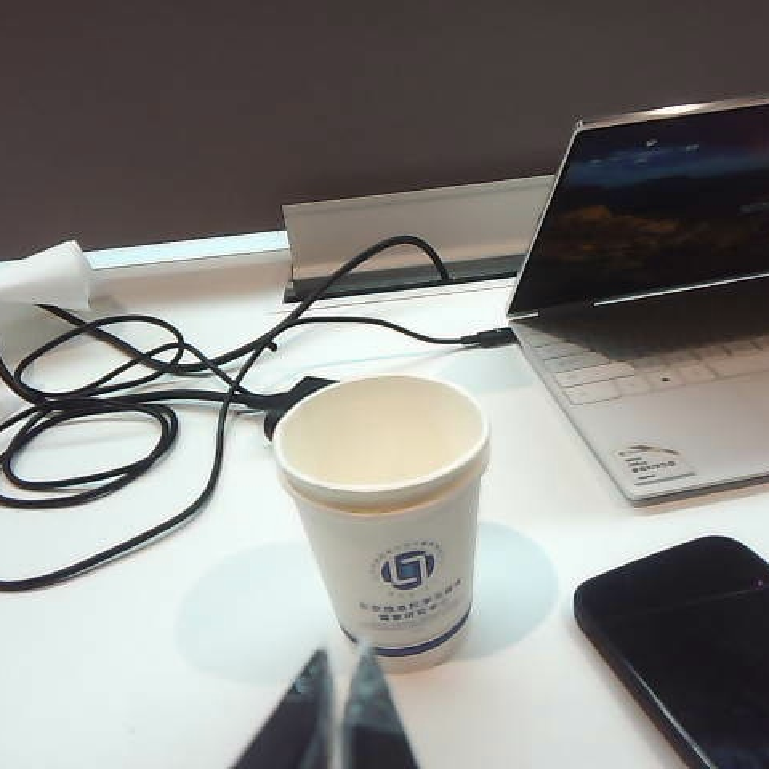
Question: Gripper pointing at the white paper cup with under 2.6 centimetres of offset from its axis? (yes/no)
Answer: no

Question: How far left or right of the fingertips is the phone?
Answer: right 12.4 centimetres

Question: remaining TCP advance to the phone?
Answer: 11.6 centimetres

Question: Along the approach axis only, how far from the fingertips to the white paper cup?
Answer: 11.1 centimetres

